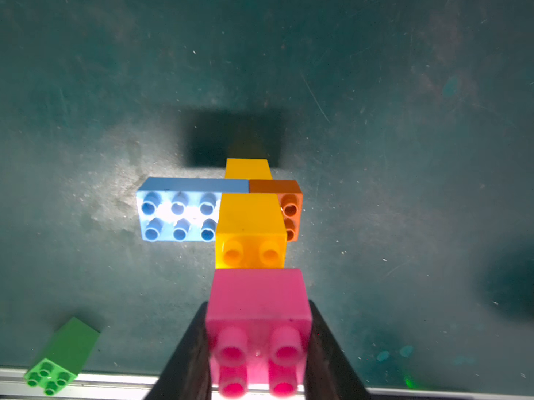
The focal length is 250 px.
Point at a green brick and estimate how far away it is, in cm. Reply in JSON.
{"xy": [65, 348], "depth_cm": 22.3}
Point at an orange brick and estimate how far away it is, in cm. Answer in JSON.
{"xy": [289, 205], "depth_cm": 14.3}
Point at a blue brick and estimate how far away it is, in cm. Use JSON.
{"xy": [179, 208], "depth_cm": 14.1}
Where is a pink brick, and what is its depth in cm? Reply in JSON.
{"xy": [257, 296], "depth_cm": 7.8}
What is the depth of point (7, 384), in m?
0.267
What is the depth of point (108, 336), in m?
0.254
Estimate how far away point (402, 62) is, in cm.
17.9
